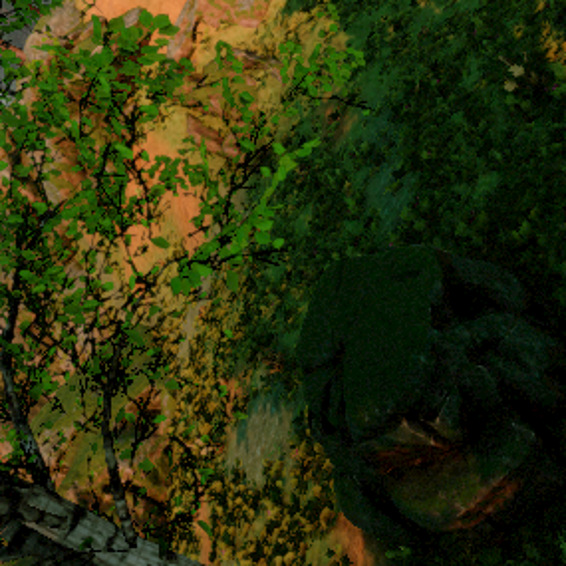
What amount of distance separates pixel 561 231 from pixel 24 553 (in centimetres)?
747

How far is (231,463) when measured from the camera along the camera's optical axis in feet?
47.4

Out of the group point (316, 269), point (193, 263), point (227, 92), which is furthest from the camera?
point (316, 269)

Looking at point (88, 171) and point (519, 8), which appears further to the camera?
point (88, 171)

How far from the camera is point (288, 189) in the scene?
53.2 ft

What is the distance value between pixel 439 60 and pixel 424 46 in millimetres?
961

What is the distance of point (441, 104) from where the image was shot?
12.1 meters

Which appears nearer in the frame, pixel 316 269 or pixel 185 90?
pixel 316 269

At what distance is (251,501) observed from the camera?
13284 mm

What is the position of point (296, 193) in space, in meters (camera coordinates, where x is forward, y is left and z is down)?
(15.78, -0.38, -2.30)

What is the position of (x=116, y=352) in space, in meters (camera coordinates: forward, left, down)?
(5.10, 1.27, 0.51)

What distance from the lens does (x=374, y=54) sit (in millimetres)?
14880

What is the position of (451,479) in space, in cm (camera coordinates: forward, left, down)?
(729, -191, 216)

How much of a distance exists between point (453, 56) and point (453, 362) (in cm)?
804

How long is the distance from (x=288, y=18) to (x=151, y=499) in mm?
13919

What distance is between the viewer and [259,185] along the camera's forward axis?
56.9ft

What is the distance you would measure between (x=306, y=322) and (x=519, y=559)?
13.1 ft

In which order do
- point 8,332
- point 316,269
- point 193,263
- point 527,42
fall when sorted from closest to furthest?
point 193,263 → point 8,332 → point 527,42 → point 316,269

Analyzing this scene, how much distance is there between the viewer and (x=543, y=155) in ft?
31.1

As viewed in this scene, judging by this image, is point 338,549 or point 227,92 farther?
point 338,549

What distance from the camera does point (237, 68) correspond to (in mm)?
5160

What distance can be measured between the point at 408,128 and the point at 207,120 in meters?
7.72

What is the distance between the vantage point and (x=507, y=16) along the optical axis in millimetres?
11492
